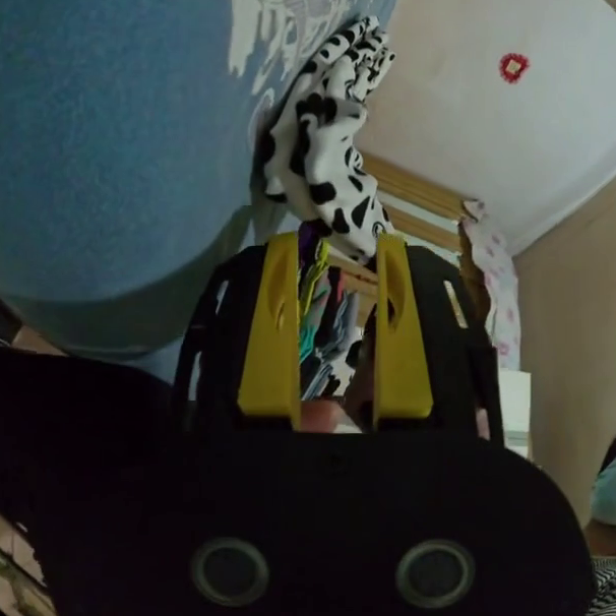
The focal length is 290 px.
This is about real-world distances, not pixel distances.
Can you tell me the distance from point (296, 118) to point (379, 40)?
26.3 cm

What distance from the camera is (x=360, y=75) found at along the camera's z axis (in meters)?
0.202

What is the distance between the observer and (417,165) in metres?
2.079

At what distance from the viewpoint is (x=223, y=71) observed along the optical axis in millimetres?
64

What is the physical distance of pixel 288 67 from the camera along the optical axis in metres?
0.111

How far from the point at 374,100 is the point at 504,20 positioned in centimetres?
110.3

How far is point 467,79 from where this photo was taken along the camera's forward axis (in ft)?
4.271

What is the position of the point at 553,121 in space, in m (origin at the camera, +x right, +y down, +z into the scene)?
(1.793, -1.259, 1.264)

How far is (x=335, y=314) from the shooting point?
4.550 ft

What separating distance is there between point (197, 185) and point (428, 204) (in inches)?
95.39

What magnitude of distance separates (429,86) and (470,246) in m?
1.318

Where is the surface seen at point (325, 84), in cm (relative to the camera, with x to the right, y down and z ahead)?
(0.8, -13.2, 13.6)

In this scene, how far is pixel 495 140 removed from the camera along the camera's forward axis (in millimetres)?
1611

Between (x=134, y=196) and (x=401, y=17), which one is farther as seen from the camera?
(x=401, y=17)

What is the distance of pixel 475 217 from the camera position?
2.205m

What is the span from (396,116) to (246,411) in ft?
7.581

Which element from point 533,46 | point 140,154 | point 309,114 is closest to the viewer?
point 140,154

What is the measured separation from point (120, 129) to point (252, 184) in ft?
0.338

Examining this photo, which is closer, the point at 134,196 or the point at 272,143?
the point at 134,196

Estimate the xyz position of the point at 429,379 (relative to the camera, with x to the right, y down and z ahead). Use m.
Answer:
(0.031, 0.020, 0.071)

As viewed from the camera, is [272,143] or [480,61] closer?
[272,143]

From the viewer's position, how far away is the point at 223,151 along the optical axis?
0.308ft

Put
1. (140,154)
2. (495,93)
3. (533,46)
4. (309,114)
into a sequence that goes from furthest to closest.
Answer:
(495,93) → (533,46) → (309,114) → (140,154)
